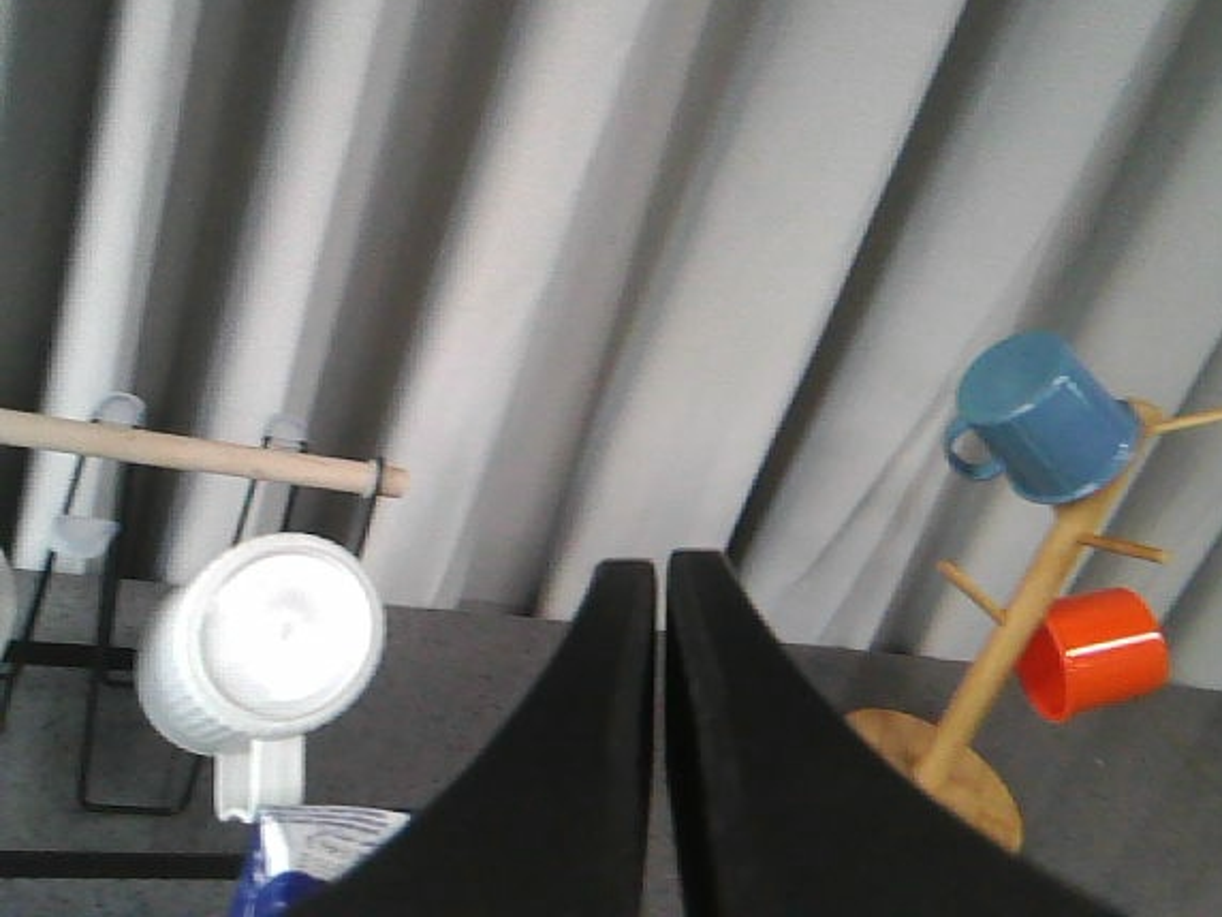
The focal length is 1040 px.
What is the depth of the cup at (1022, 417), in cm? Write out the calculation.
True size ≈ 9.2 cm
Edge pixels: (970, 367), (1096, 489)
Size in pixels = √((1096 − 970)² + (489 − 367)²) = 175 px
Depth = focal length × true size / size in pixels = 1040 × 9.2 / 175 = 54.7 cm
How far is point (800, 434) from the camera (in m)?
0.711
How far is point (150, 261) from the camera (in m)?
0.520
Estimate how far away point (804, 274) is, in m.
0.625
